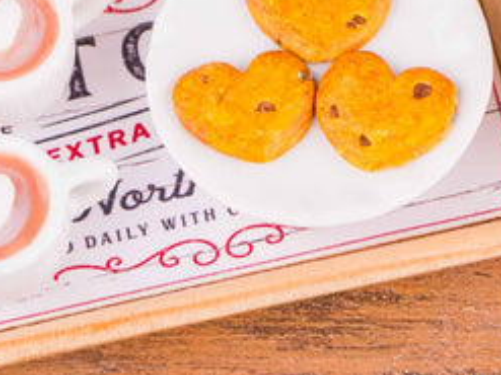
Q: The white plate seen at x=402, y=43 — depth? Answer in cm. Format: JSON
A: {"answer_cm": 12.2}
